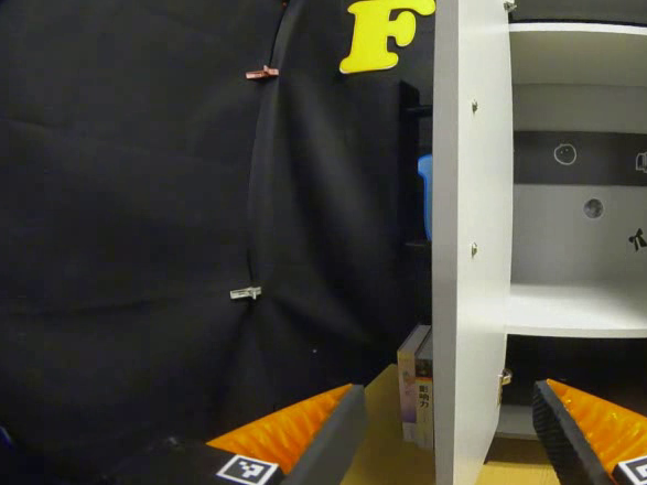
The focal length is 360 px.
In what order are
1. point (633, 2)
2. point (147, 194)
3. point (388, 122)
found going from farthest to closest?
point (388, 122), point (147, 194), point (633, 2)

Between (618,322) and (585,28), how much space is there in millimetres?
460

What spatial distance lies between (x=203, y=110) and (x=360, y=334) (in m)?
0.836

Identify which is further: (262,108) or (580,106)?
(262,108)

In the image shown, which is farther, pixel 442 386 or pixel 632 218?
pixel 632 218

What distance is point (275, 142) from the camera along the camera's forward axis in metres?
0.999

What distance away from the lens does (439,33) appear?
16.1 cm

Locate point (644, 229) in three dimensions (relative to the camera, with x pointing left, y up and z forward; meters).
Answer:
(-0.589, 0.019, 0.456)

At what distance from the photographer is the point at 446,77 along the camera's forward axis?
6.40 inches

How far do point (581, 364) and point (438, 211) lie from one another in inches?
24.74

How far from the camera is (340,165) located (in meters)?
0.964

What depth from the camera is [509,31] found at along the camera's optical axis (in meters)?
0.346

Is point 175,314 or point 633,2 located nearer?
point 633,2

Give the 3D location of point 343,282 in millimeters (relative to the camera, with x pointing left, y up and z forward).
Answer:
(-54, -131, 1015)

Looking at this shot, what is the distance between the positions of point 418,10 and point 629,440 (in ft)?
3.769

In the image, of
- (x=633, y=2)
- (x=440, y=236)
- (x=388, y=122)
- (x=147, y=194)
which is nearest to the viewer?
(x=440, y=236)

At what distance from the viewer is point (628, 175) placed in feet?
1.511

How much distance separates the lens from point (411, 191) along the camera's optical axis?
2.929 ft

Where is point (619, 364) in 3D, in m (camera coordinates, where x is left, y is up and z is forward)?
(-0.550, -0.298, 0.473)

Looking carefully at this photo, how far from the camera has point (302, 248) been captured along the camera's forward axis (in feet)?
3.403

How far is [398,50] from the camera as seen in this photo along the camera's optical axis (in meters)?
0.852

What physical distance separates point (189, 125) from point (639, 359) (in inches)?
47.00

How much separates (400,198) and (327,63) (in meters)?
0.522
